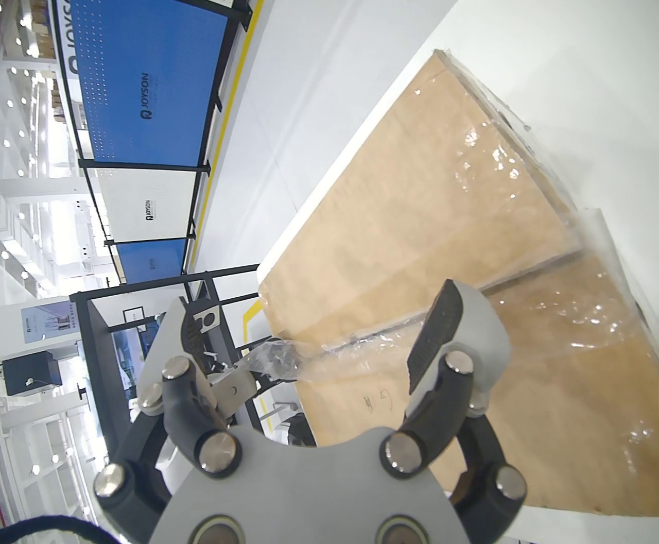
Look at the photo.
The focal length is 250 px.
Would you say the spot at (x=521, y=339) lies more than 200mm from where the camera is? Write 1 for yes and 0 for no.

0

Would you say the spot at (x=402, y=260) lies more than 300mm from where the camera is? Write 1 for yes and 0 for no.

0

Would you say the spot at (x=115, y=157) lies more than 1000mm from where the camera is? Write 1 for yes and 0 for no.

1

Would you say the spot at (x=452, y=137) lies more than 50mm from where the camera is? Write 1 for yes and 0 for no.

1

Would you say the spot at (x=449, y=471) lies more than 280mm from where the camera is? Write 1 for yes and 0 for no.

0

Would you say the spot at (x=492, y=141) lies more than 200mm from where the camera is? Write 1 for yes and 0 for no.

0

